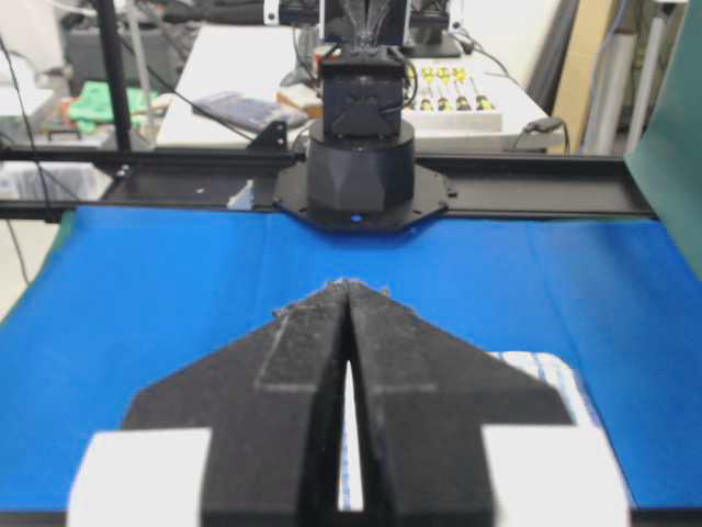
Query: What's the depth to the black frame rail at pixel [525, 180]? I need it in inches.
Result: 36.4in.
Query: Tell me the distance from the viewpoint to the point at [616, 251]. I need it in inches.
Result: 30.2in.
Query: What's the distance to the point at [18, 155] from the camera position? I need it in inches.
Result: 35.8in.
